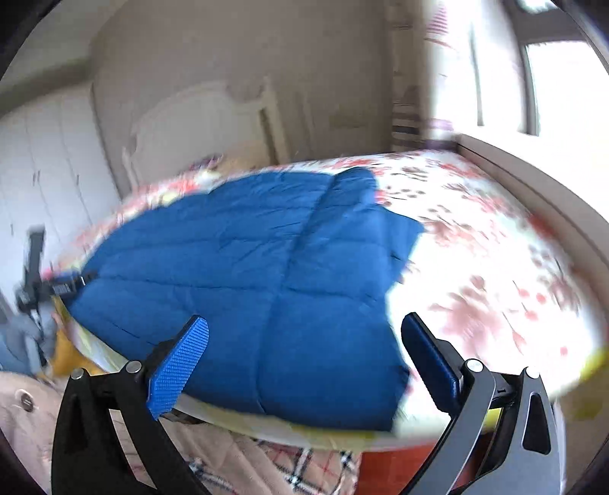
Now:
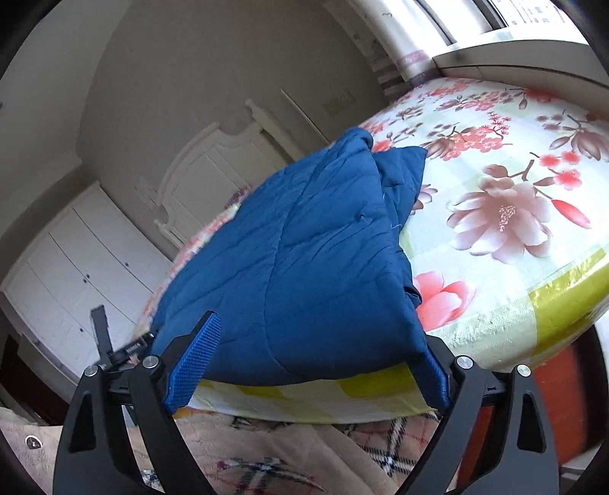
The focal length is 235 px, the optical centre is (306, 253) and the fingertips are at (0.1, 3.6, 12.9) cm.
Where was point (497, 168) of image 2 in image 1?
[481, 281]
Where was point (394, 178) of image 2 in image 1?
[397, 251]
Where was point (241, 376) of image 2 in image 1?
[209, 394]
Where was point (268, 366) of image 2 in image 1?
[245, 401]
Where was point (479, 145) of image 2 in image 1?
[470, 247]
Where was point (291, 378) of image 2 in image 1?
[258, 411]
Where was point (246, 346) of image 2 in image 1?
[228, 376]
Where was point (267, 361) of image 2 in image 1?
[247, 398]
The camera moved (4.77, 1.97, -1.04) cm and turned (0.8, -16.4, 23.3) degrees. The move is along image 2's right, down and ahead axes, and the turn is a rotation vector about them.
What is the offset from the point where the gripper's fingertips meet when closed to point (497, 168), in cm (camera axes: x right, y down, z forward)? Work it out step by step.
In image 1: (481, 281)
Lens distortion: large, but it mostly cancels out here
Without the rotation = (481, 281) rotated by (-0.8, 16.4, -23.3) degrees = (613, 182)
Shift in x = 613 - 497 = 116 px
Pixels from centre = 613 - 306 = 307 px
Depth = (focal length · move right - pixels from centre · move ahead) / shift = (235 · 4.77 - 307 · (-1.04)) / 116 = (1120.95 - (-319.28)) / 116 = 1440.23 / 116 = 12.4 cm
Right of the camera ≈ 14.4 cm
Down from the camera ≈ -6.3 cm
From the fingertips = (right, down, depth) - fingertips = (14.4, -6.3, 12.4) - (0.1, 3.6, 12.9) = (14.3, -9.9, -0.5) cm
Would closing now pinch that exact spot? no
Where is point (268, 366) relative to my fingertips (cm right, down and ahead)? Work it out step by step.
In image 1: (245, 401)
Lens distortion: large, but it mostly cancels out here
Without the rotation = (245, 401) rotated by (-0.8, 16.4, -23.3) degrees = (376, 405)
Shift in x = 376 - 268 = 108 px
Pixels from centre = 376 - 306 = 70 px
Depth = (focal length · move right - pixels from centre · move ahead) / shift = (235 · 4.77 - 70 · (-1.04)) / 108 = (1120.95 - (-72.8)) / 108 = 1193.75 / 108 = 11.1 cm
Right of the camera ≈ -1.9 cm
Down from the camera ≈ 6.0 cm
From the fingertips = (right, down, depth) - fingertips = (-1.9, 6.0, 11.1) - (0.1, 3.6, 12.9) = (-2.0, 2.4, -1.8) cm
Would closing now pinch that exact spot? maybe
